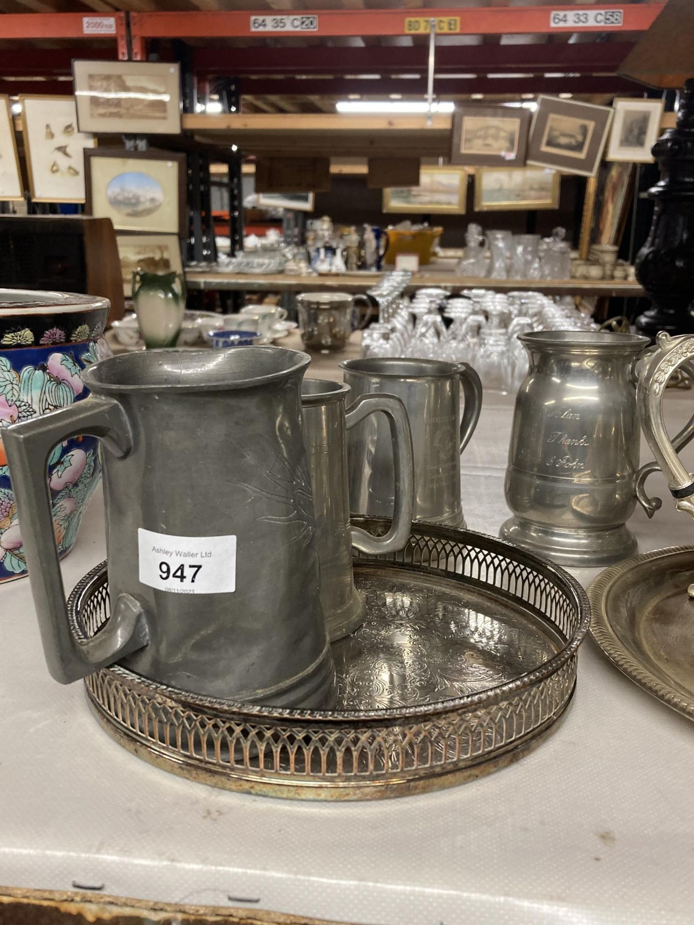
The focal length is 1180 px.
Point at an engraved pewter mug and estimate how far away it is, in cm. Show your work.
Location: (337, 492)
Opposite edges: (348, 387), (348, 635)
Span in pixels = 635 - 387 = 248 px
Actual span ≈ 13.2 cm
Distance = focal length · actual span / span in pixels = 1180 · 13.2 / 248 = 62.8 cm
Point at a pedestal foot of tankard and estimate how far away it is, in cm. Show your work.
Location: (571, 544)
Opposite edges: (499, 533), (636, 551)
Span in pixels = √((636 - 499)² + (551 - 533)²) = 138 px
Actual span ≈ 8.5 cm
Distance = focal length · actual span / span in pixels = 1180 · 8.5 / 138 = 72.7 cm
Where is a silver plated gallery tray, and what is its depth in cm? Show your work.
Location: (395, 681)
Opposite edges: (117, 740), (584, 629)
Span in pixels = √((584 - 117)² + (740 - 629)²) = 480 px
Actual span ≈ 23.3 cm
Distance = focal length · actual span / span in pixels = 1180 · 23.3 / 480 = 57.3 cm
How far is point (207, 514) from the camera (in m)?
0.547
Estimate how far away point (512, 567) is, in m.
0.677
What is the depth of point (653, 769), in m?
0.571
